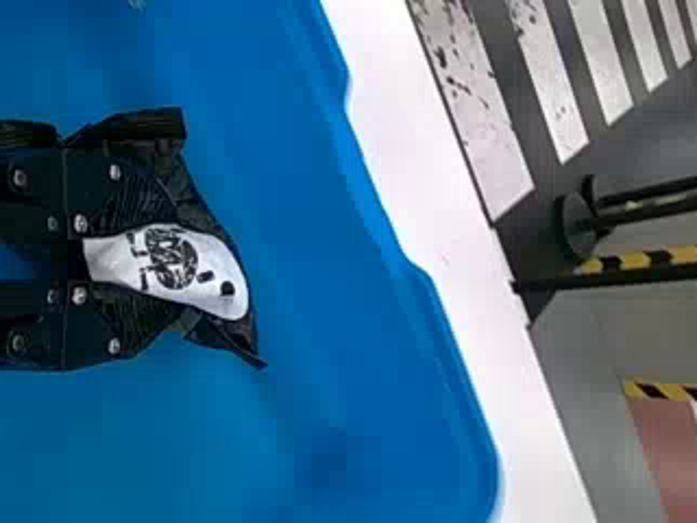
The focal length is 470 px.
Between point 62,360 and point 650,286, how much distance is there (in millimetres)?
2378

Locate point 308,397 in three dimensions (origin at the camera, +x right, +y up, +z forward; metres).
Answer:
(-0.021, -0.071, 0.247)

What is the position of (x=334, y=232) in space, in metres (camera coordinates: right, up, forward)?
(-0.007, 0.013, 0.210)

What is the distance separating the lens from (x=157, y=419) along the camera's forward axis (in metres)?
0.20

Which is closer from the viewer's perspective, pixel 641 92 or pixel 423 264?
pixel 423 264

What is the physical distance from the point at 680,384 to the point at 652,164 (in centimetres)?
164.7

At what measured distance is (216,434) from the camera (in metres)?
0.21

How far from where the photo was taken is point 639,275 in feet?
4.50

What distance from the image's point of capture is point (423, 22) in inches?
65.79

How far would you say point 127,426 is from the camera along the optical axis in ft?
0.62

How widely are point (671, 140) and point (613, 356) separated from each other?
213.8cm

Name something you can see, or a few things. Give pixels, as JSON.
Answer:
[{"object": "packet", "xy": [175, 262]}]

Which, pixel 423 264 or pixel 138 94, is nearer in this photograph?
pixel 138 94

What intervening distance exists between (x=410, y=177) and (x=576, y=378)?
2061 mm

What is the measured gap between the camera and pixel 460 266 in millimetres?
354

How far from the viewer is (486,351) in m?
0.36

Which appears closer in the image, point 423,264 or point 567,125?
point 423,264

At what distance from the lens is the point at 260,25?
189mm
